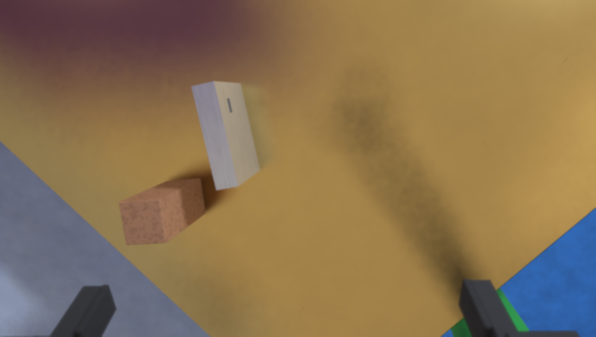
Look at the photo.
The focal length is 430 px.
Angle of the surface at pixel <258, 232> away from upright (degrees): 90
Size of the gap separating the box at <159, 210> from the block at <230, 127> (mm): 52
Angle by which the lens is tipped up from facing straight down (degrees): 13
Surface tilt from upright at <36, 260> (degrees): 0
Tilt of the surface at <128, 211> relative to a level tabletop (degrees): 0
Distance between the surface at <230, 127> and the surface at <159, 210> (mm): 108
